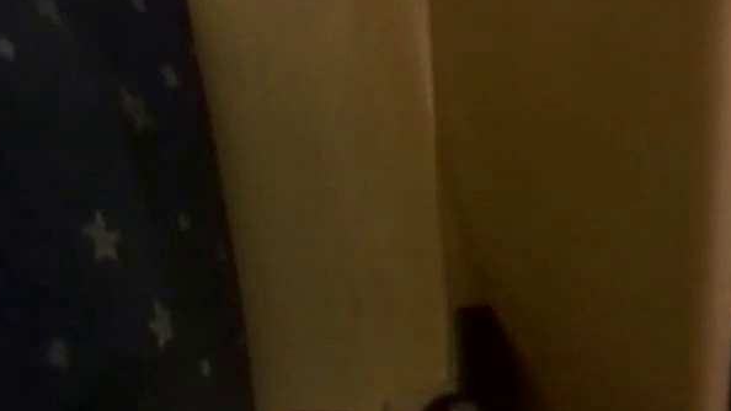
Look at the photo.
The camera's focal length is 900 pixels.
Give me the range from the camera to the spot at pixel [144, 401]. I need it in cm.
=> 15.0 centimetres
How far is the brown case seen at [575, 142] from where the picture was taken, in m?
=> 0.140 metres
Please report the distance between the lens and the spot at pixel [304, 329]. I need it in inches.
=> 8.6 inches
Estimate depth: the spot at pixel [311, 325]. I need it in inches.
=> 8.6 inches
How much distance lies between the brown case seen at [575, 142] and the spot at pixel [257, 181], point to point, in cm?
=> 9.5 centimetres
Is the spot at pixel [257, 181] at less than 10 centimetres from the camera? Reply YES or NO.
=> NO
